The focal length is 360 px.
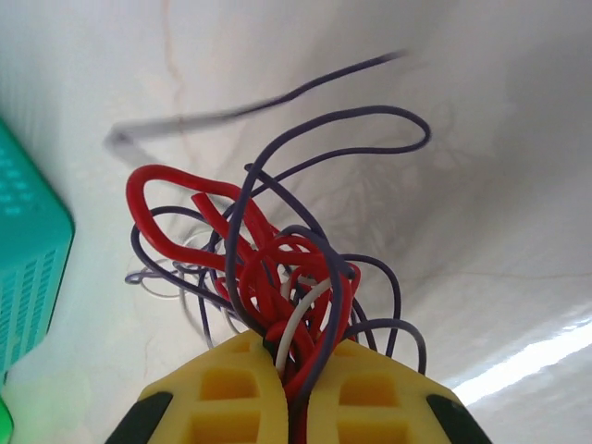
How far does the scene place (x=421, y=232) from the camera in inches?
4.72

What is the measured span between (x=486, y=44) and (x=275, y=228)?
0.313ft

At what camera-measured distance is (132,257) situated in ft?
0.743

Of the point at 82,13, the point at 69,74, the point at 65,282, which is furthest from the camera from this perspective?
the point at 65,282

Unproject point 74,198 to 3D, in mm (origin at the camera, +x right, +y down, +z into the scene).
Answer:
(-150, -16, 245)

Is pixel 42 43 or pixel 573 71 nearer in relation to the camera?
pixel 573 71

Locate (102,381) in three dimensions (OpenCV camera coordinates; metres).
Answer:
(-0.168, 0.139, 0.315)

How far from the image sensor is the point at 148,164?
189mm

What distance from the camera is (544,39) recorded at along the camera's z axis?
0.089 m

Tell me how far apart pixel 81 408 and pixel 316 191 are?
0.380 metres

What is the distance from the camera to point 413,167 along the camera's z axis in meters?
0.115

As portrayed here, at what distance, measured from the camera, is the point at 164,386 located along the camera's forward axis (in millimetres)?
66

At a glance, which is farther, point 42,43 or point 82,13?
point 42,43

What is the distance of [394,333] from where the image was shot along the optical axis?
5.30 inches

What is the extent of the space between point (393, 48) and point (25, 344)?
0.375 meters

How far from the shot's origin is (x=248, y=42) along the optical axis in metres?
0.136

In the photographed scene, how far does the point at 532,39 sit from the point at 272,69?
8.1cm
